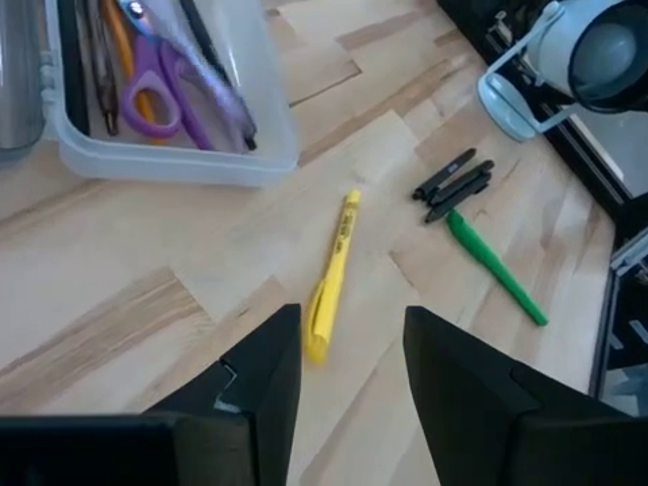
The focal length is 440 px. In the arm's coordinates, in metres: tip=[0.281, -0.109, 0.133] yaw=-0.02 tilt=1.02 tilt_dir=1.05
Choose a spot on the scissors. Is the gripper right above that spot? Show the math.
Scissors: pixel (165, 68)
Going straight down, the gripper lands at: (161, 398)
Offset right in the image ≈ -0.035 m
Offset up in the image ≈ 0.189 m
Image right, in the arm's axes = (cos(yaw), sin(yaw)) = (cos(-0.02), sin(-0.02)) = (1.000, -0.020)
Image up, in the arm's axes = (-sin(yaw), cos(yaw)) = (0.020, 1.000)
Move = offset right · image right + offset up · image up = -0.035 · (1.000, -0.020) + 0.189 · (0.020, 1.000) = (-0.031, 0.190) m
New position = tip + move = (0.281, -0.109) + (-0.031, 0.190) = (0.250, 0.081) m
Length of the move = √((-0.031)² + 0.190²) = 0.193 m
Lined up (within 0.02 m)? 0.193 ≥ 0.02, so no
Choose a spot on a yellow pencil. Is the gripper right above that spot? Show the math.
Yellow pencil: pixel (327, 296)
Going straight down, the gripper lands at: (161, 398)
Offset right in the image ≈ 0.091 m
Offset up in the image ≈ 0.070 m
Image right, in the arm's axes = (cos(yaw), sin(yaw)) = (cos(-0.02), sin(-0.02)) = (1.000, -0.020)
Image up, in the arm's axes = (-sin(yaw), cos(yaw)) = (0.020, 1.000)
Move = offset right · image right + offset up · image up = 0.091 · (1.000, -0.020) + 0.070 · (0.020, 1.000) = (0.092, 0.068) m
New position = tip + move = (0.281, -0.109) + (0.092, 0.068) = (0.373, -0.041) m
Length of the move = √(0.092² + 0.068²) = 0.114 m
Lined up (within 0.02 m)? 0.114 ≥ 0.02, so no
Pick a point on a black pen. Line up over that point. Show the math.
Black pen: pixel (428, 188)
Going straight down, the gripper lands at: (161, 398)
Offset right in the image ≈ 0.202 m
Offset up in the image ≈ 0.197 m
Image right, in the arm's axes = (cos(yaw), sin(yaw)) = (cos(-0.02), sin(-0.02)) = (1.000, -0.020)
Image up, in the arm's axes = (-sin(yaw), cos(yaw)) = (0.020, 1.000)
Move = offset right · image right + offset up · image up = 0.202 · (1.000, -0.020) + 0.197 · (0.020, 1.000) = (0.206, 0.193) m
New position = tip + move = (0.281, -0.109) + (0.206, 0.193) = (0.487, 0.084) m
Length of the move = √(0.206² + 0.193²) = 0.282 m
Lined up before the move (within 0.02 m)? 0.282 ≥ 0.02, so no
